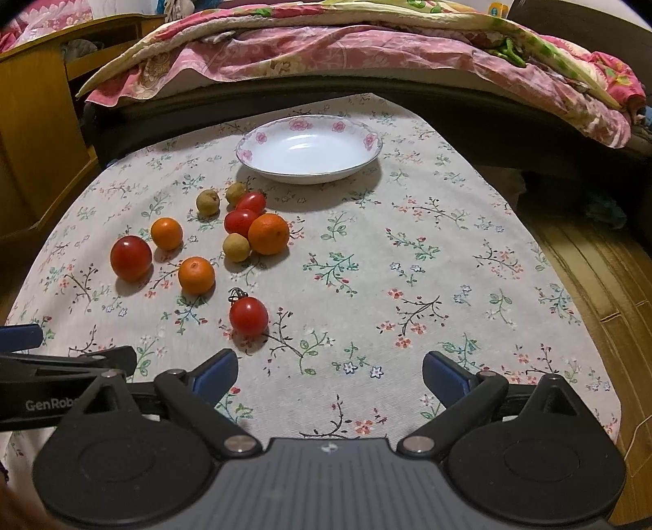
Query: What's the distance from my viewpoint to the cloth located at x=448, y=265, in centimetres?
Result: 26.5 cm
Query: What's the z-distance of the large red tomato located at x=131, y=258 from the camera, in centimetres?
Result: 23.1 cm
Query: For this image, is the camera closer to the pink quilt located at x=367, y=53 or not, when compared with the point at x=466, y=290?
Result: No
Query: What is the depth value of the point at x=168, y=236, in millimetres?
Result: 262 mm
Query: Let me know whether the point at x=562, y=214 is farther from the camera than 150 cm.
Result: No
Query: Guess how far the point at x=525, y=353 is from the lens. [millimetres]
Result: 205 mm
